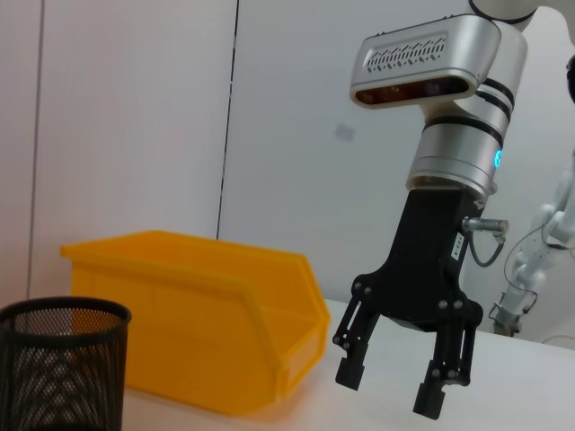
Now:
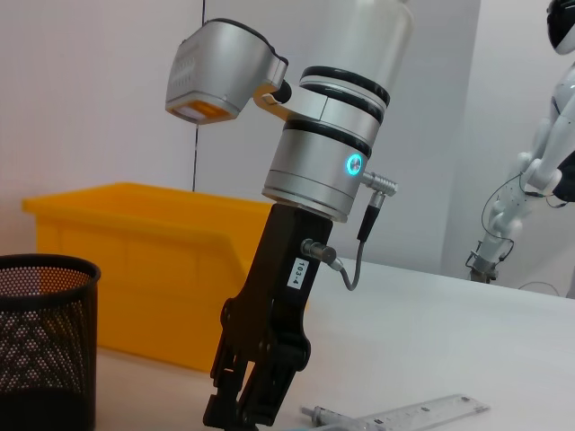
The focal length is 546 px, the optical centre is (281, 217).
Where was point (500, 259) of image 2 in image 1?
[524, 311]
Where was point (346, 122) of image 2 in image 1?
moved
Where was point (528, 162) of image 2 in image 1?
[551, 215]
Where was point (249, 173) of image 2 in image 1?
[270, 222]
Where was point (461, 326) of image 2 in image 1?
[476, 377]
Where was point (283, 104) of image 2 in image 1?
moved
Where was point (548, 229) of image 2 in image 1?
[572, 282]
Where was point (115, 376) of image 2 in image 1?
[138, 416]
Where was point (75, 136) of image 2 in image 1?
[109, 186]
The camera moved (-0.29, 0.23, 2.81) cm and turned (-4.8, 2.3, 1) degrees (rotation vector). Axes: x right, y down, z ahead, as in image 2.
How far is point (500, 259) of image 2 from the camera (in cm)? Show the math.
Same point in image 1: (524, 311)
Lens distortion: small
Corrected for the turn = (524, 311) rotated by (4.8, -2.3, -1) degrees = (497, 259)
Parallax in x = 497 − 500 = -3 px, too small to triangulate
Estimated depth ≈ 194.0 cm
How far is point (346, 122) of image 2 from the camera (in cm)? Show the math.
Same point in image 1: it moved, so can't triangulate
Estimated depth ≈ 28.5 cm
